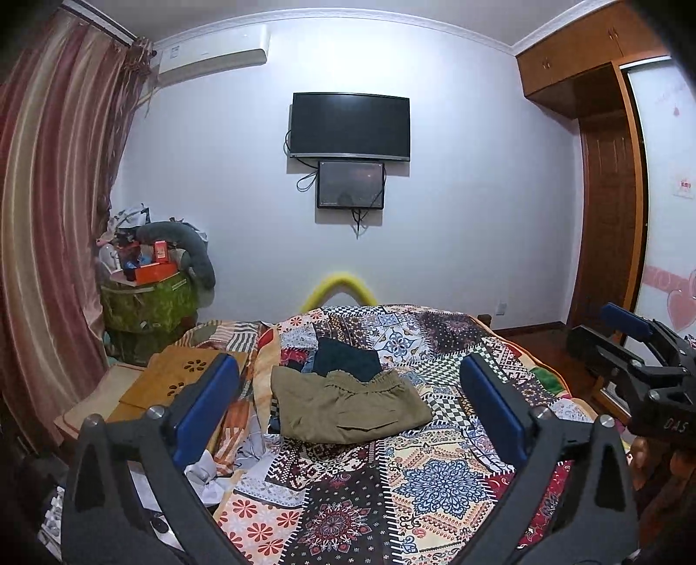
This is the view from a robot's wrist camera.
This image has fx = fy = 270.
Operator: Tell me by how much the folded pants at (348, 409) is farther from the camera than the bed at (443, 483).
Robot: 21.9 centimetres
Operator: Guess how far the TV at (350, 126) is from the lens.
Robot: 140.9 centimetres
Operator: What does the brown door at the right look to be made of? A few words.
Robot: Dark brown wood
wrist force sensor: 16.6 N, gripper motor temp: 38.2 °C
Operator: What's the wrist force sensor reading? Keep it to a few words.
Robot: 16.6 N
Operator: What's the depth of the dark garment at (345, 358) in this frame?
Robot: 70.2 centimetres
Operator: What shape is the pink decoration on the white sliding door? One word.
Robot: Heart
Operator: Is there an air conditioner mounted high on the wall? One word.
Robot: Yes
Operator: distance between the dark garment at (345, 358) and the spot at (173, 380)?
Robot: 52.7 centimetres
